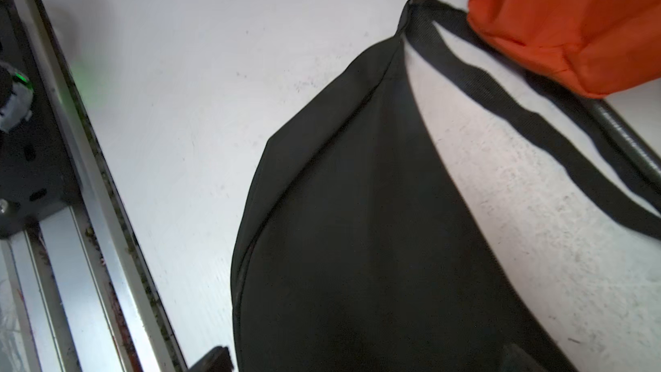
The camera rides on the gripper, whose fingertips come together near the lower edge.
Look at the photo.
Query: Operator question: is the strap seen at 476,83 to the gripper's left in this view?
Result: no
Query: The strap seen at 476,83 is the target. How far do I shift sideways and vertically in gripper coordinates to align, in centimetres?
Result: right by 9.1 centimeters, up by 7.1 centimeters
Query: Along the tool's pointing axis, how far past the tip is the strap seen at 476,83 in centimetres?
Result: ~18.3 centimeters
